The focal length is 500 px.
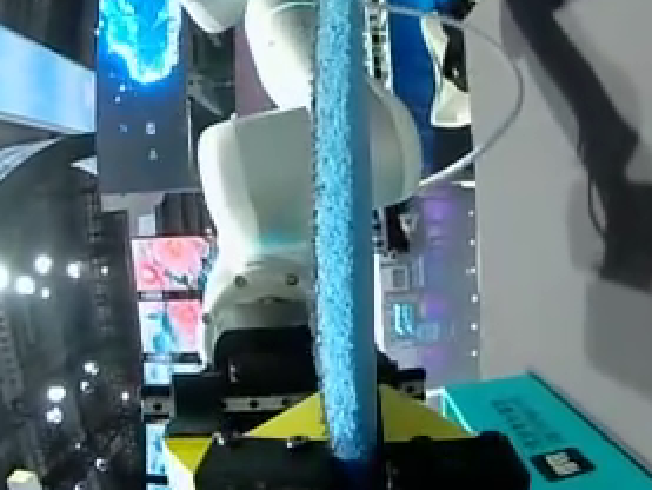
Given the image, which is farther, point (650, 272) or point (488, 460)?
point (650, 272)

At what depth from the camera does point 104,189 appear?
89.78 inches

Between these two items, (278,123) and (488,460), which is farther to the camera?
(278,123)

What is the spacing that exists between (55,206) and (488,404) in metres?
6.427

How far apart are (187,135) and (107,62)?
1.911 feet

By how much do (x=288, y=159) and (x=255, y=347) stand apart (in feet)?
0.539

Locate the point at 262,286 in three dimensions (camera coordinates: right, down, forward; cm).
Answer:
(-4.1, 2.6, 31.6)

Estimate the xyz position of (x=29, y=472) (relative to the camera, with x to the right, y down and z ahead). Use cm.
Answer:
(-347.6, 264.6, 457.6)

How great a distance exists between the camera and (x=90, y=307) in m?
6.598

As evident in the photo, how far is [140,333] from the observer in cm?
704.7

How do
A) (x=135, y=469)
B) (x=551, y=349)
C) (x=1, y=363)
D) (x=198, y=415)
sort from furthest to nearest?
1. (x=135, y=469)
2. (x=1, y=363)
3. (x=551, y=349)
4. (x=198, y=415)

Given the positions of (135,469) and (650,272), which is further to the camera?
(135,469)

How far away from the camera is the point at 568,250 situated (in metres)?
0.552

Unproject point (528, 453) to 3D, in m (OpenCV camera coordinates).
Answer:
(0.207, 0.225, 0.465)

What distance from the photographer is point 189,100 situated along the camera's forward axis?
2255 mm

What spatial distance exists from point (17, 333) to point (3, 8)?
372.4cm

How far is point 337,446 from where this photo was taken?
0.280ft

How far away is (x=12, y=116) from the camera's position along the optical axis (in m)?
4.330

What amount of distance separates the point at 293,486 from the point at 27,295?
250.44 inches

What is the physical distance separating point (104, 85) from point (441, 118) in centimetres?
162.6

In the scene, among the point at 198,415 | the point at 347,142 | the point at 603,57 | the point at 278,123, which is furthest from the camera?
the point at 603,57

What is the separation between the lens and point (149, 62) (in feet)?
7.226

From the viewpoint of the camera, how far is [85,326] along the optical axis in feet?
21.023
